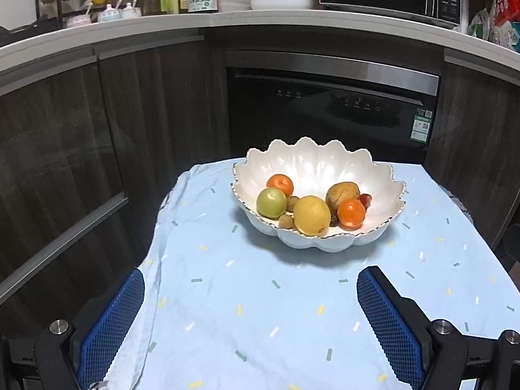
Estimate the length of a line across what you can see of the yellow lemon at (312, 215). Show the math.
Real span ~ 5.4 cm
Opposite edges: (293, 215), (330, 215)
Span in the image = 330 - 293 = 37 px
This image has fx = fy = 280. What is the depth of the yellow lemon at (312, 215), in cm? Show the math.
Depth = focal length * real span / span in the image = 280 * 5.4 / 37 = 40.9 cm
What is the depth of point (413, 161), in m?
0.648
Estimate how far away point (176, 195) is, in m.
0.505
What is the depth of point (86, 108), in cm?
47.6
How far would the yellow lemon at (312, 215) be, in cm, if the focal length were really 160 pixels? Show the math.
Depth = focal length * real span / span in the image = 160 * 5.4 / 37 = 23.4 cm
